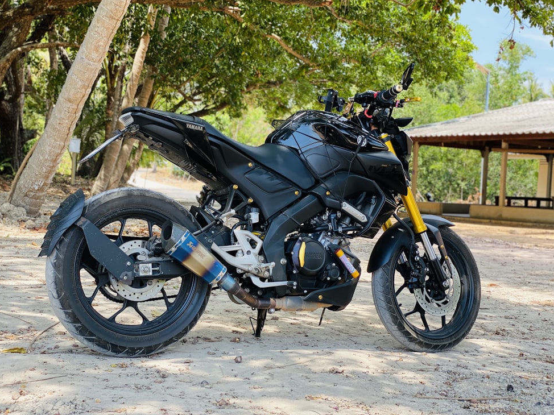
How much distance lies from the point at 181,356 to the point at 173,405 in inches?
29.7

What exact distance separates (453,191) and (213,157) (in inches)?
1454

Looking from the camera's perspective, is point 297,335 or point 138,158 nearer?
point 297,335

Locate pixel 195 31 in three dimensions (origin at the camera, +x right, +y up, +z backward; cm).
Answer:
(-196, 423, -1487)

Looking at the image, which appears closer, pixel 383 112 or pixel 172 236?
pixel 172 236

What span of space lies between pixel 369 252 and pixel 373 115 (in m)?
4.91

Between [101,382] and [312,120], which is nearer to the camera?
[101,382]

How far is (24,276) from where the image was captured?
17.3ft

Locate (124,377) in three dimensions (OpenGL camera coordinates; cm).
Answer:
(-73, -81, -296)

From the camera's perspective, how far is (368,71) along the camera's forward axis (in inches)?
618

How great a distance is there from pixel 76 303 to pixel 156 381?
0.62 m

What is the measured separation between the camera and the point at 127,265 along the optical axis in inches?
128

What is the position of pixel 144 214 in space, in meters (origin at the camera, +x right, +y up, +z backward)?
(-0.73, -0.04, -3.42)

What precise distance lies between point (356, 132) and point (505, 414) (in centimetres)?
182

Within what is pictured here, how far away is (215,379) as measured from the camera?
3.02m

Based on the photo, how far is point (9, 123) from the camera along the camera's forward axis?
16.4m

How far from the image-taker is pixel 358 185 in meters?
3.82

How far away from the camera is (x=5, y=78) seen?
16.1 metres

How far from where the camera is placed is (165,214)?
343cm

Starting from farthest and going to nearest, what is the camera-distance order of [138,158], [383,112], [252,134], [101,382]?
1. [252,134]
2. [138,158]
3. [383,112]
4. [101,382]

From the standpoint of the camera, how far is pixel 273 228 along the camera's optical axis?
11.7 feet

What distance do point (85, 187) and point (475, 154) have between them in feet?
84.3

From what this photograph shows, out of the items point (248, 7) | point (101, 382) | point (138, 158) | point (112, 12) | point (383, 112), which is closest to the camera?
point (101, 382)
